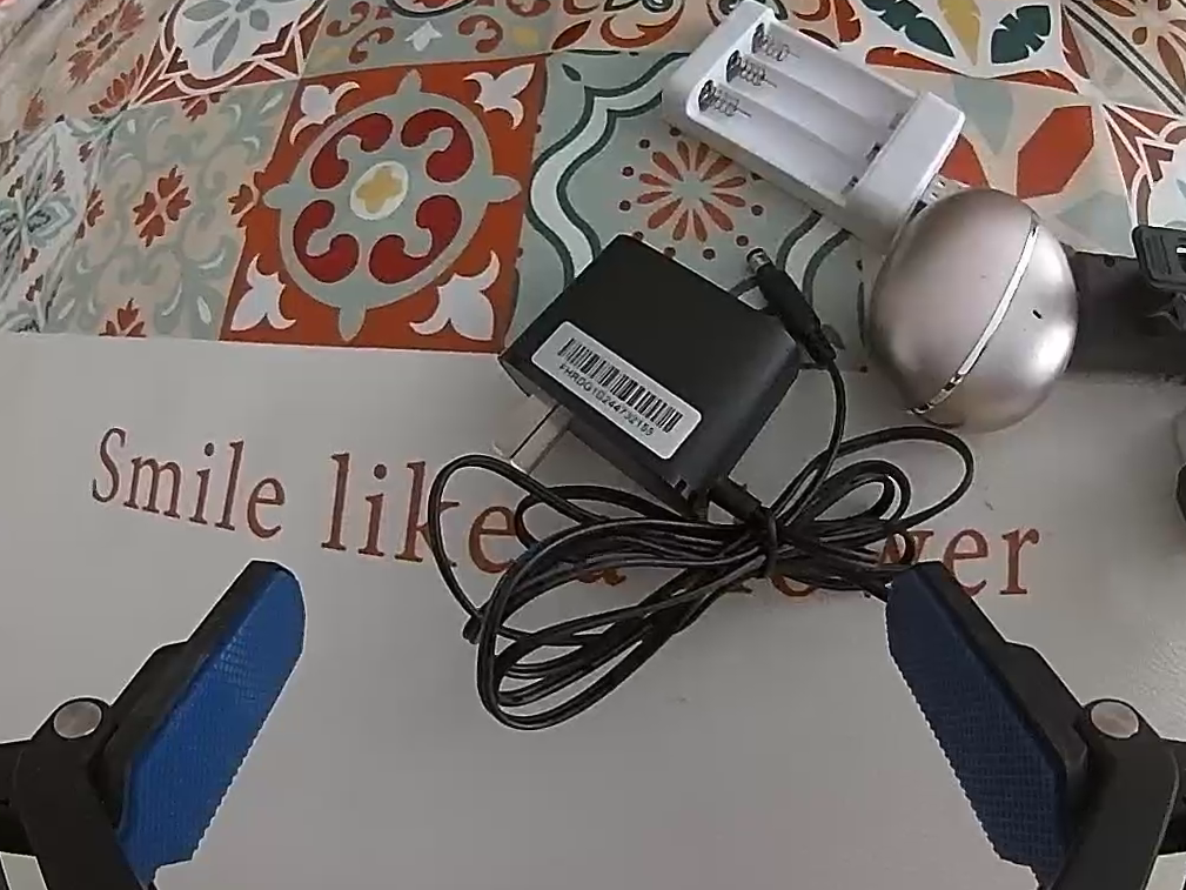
How wide is the black adapter at (x=664, y=369) where the fingers would close on it? Reply in plain English. 2.1 inches wide.
